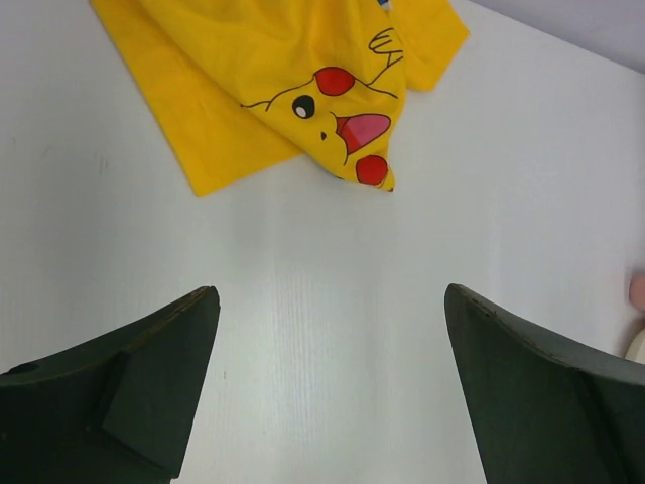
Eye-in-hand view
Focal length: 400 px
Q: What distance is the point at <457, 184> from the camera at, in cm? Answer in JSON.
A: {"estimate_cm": 46.7}
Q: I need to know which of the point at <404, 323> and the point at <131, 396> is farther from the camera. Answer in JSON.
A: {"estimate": "point at <404, 323>"}
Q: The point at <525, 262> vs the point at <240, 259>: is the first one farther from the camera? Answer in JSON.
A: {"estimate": true}
